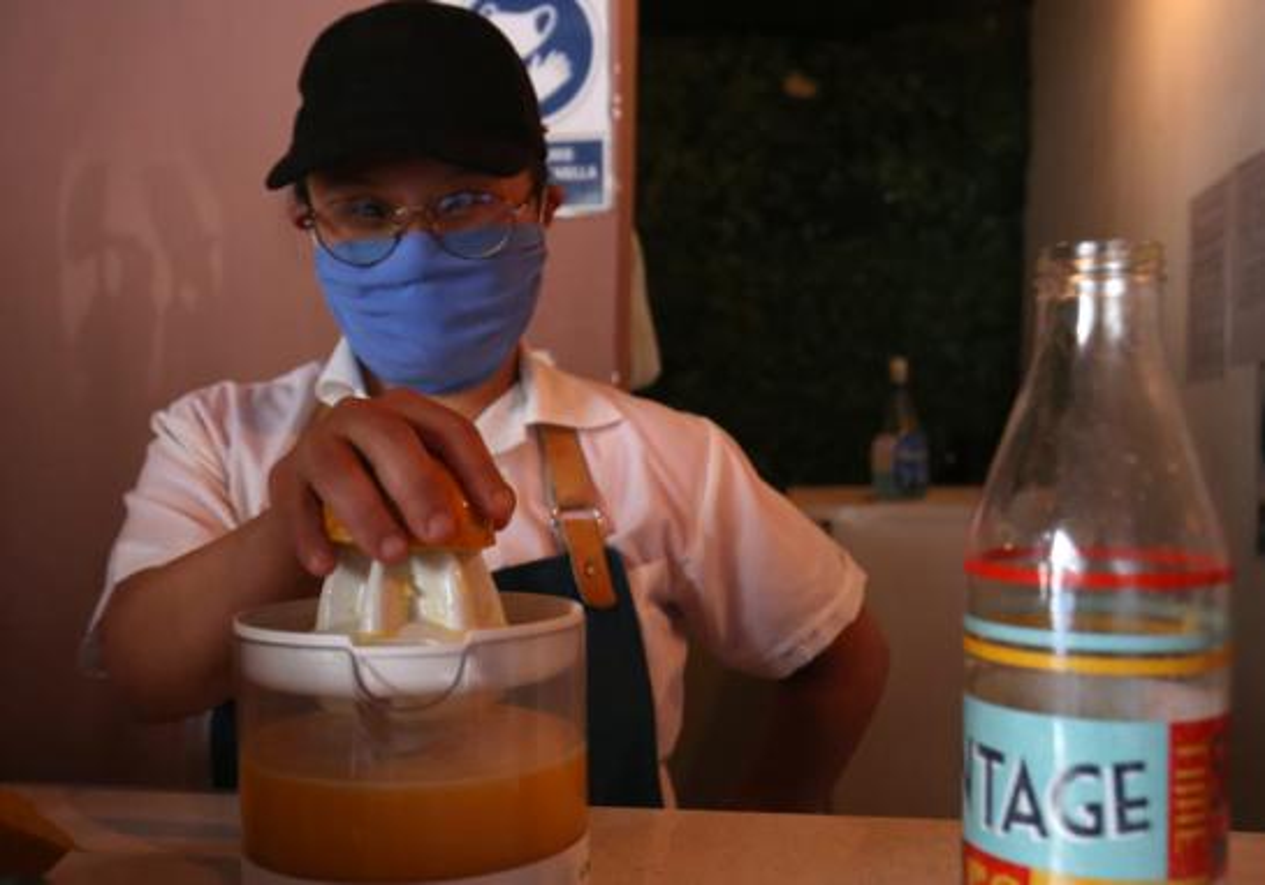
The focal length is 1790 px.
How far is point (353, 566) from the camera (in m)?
0.746
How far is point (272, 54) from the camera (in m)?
1.368
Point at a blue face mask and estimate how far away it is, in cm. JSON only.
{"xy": [436, 309], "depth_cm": 104.7}
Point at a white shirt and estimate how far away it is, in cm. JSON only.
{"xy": [642, 487], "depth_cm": 113.2}
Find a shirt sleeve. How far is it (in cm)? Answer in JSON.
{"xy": [167, 503], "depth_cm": 110.4}
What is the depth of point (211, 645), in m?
0.941
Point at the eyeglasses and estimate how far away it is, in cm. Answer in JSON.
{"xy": [436, 218], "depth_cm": 104.9}
